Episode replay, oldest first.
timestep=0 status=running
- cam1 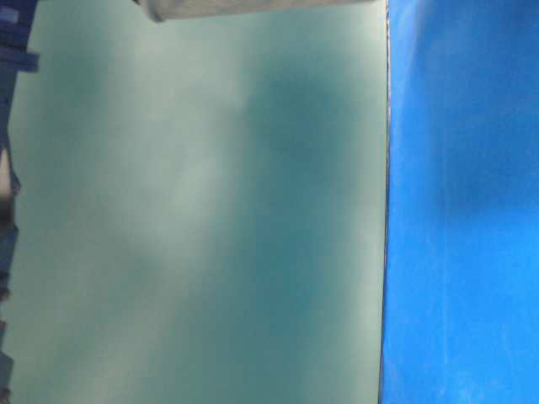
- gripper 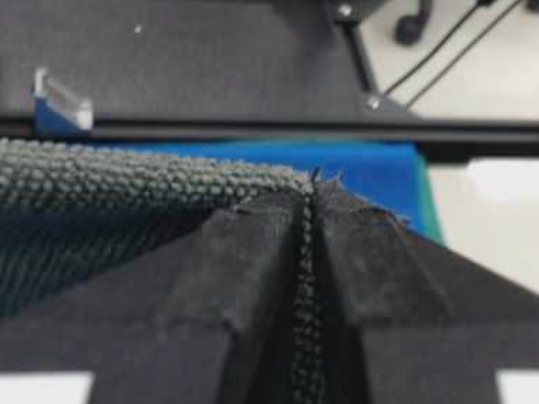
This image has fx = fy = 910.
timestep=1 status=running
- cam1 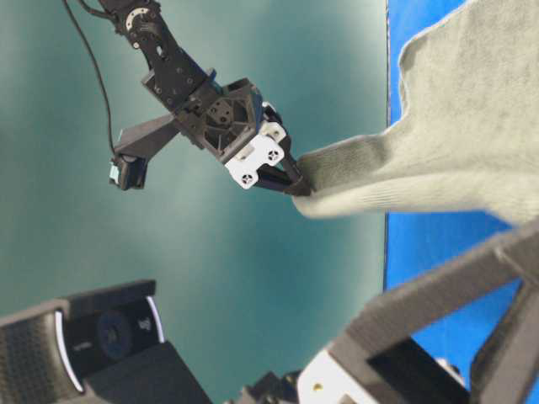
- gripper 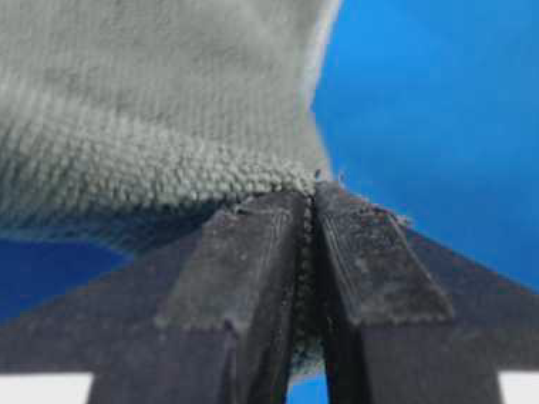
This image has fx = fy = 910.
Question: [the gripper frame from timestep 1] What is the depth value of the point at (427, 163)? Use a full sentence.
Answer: Measured from the camera, the point at (427, 163) is 27.5 cm away.

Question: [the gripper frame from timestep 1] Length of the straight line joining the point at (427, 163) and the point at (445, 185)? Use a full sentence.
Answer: The estimated distance from the point at (445, 185) to the point at (427, 163) is 0.9 cm.

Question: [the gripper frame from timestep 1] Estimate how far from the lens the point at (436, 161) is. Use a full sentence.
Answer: From the look of it, the point at (436, 161) is 27.6 cm from the camera.

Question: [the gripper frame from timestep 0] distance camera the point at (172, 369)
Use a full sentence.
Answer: Looking through the camera, the point at (172, 369) is about 7.6 cm away.

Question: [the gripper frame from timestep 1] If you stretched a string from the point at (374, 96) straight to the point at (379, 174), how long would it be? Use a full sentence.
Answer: The estimated distance from the point at (379, 174) to the point at (374, 96) is 2.5 cm.

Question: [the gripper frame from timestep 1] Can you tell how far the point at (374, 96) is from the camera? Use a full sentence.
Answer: The camera sees the point at (374, 96) at a depth of 27.5 cm.

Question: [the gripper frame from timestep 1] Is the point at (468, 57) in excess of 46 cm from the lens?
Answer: Nope

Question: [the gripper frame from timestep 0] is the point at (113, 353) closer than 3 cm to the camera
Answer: Nope

